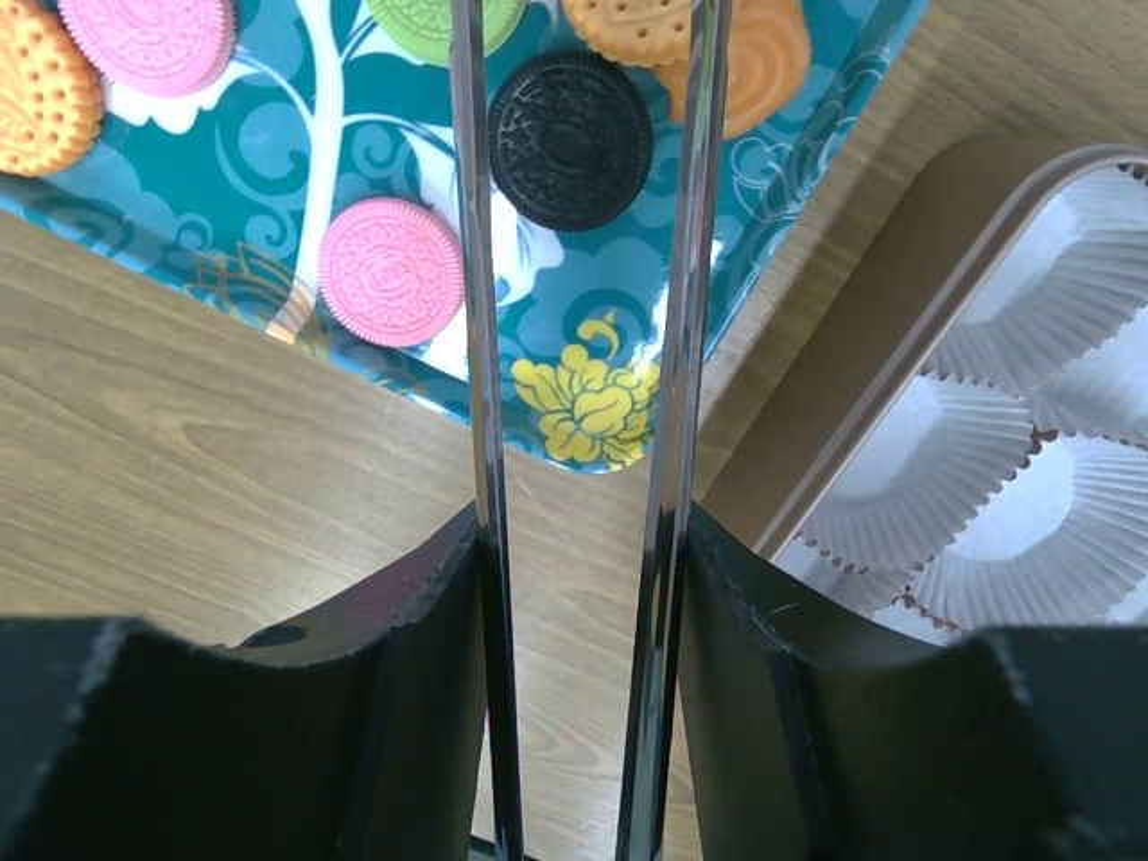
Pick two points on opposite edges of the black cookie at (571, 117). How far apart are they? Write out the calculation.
Actual span ≈ 4.6 cm
Edges: (571, 49), (571, 232)
Span in the image = 232 - 49 = 183 px
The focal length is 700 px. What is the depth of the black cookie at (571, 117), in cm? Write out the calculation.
Distance = focal length * actual span / span in the image = 700 * 4.6 / 183 = 17.6 cm
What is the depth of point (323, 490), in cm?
25.5
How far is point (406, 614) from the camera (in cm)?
8.6
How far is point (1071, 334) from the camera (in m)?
0.19
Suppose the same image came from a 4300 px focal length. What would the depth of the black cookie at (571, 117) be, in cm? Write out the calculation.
Distance = focal length * actual span / span in the image = 4300 * 4.6 / 183 = 108.1 cm
